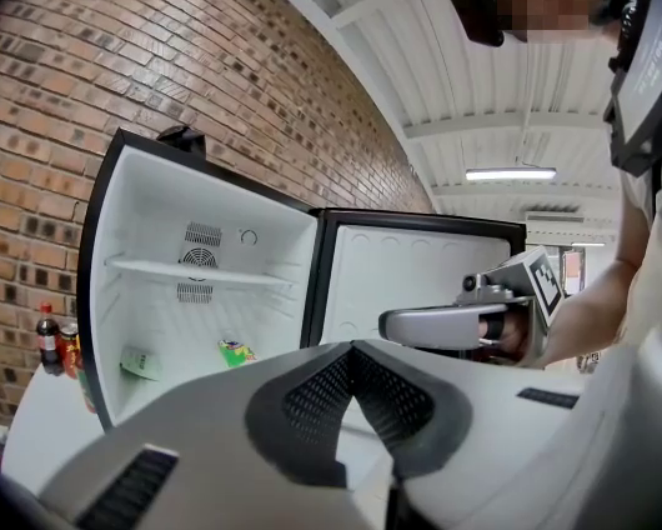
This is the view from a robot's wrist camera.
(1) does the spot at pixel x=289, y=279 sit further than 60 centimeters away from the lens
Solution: no
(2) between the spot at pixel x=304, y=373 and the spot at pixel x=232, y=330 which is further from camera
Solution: the spot at pixel x=232, y=330
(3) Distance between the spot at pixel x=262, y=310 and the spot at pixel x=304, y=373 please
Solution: 49.2 centimeters
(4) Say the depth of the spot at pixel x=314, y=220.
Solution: 41.1 centimeters
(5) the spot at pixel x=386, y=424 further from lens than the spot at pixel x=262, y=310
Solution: no
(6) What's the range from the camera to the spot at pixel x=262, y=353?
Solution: 50.4 centimeters
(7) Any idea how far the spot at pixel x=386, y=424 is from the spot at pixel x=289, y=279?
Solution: 40.7 centimeters
